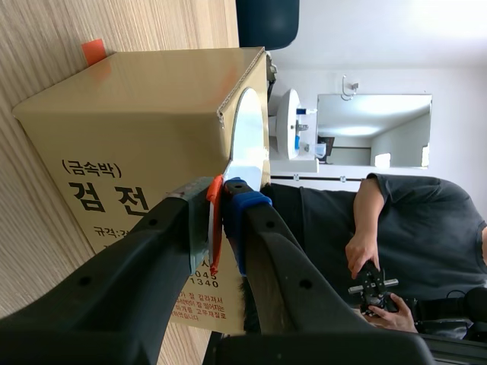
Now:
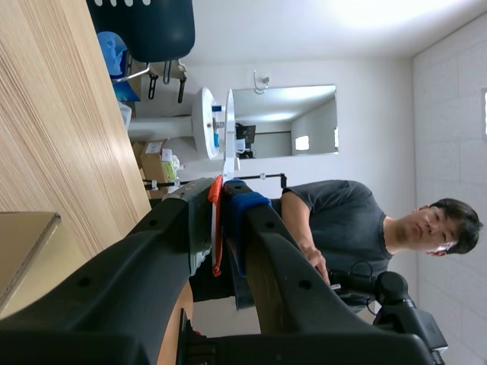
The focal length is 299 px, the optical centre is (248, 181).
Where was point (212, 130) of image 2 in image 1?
[294, 132]
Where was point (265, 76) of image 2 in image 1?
[355, 82]
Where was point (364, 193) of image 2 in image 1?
[459, 195]
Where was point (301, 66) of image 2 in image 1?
[394, 73]
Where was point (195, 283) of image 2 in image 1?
hidden
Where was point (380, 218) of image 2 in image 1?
[479, 226]
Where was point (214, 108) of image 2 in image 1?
[298, 111]
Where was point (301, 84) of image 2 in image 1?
[392, 92]
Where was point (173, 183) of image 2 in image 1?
hidden
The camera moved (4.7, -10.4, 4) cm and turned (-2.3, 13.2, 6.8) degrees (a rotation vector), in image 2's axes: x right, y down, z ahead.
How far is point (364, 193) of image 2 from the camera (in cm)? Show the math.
Same point in image 1: (459, 195)
Lens distortion: small
Corrected for the turn = (459, 195) rotated by (2.3, -13.2, -6.8) degrees = (369, 164)
Shift in y = 164 - 193 = -29 px
Pixels from centre = 164 - 181 = -17 px
Depth = (focal length * move down - pixels from centre * move ahead) / shift = (299 * (-10.4) - (-17) * 4) / (-29) = (-3109.6 - (-68)) / (-29) = -3041.6 / (-29) = 104.9 cm
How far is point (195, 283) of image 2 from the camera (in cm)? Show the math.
Same point in image 1: hidden, so can't triangulate
Depth: about 112.8 cm
